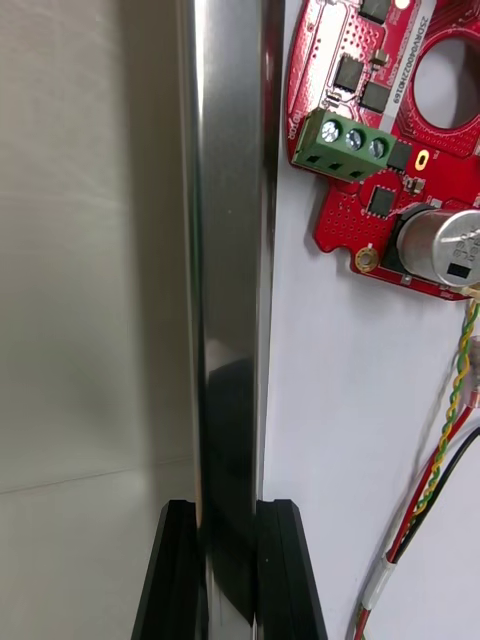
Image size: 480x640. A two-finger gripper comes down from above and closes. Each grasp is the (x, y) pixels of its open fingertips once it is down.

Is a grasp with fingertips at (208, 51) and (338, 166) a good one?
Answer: No

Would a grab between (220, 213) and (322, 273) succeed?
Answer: No

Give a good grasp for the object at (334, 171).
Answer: [[308, 214], [360, 80]]

